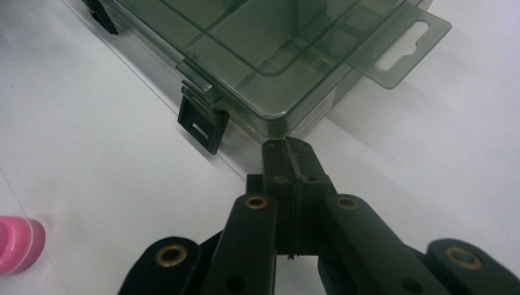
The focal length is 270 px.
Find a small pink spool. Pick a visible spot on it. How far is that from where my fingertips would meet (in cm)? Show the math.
Where the fingertips would meet: pixel (280, 162), depth ≈ 11.2 cm
Small pink spool: pixel (22, 231), depth ≈ 12.2 cm
Ahead = object depth − fingertip depth = 12.2 − 11.2 = 1.0 cm
Right of the fingertips ≈ -11.8 cm
Down from the fingertips ≈ 3.2 cm
Straight-line distance = √(ahead² + right² + down²) = √(1.0² + (-11.8)² + 3.2²) = 12.3 cm
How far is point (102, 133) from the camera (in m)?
0.152
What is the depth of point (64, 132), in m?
0.156
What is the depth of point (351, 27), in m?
0.102
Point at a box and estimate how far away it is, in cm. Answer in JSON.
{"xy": [301, 69], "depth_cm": 9.6}
